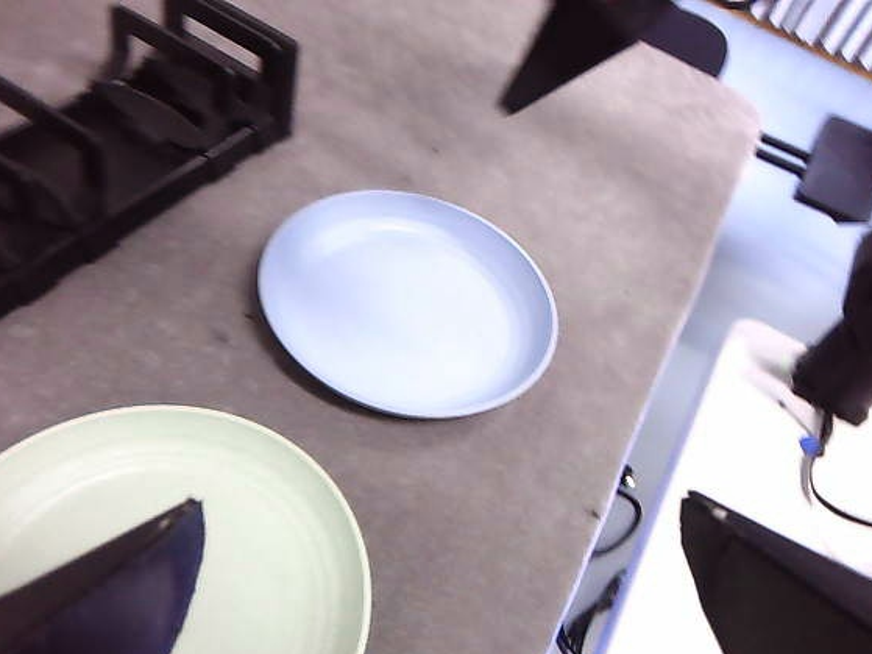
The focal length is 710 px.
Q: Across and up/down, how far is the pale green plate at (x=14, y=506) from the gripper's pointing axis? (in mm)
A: 205 millimeters left and 106 millimeters down
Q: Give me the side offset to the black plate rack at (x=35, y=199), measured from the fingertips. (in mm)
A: 226 millimeters left
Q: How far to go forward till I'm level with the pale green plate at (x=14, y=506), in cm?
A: ~19.1 centimeters
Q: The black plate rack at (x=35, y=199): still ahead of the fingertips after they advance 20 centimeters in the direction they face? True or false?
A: true
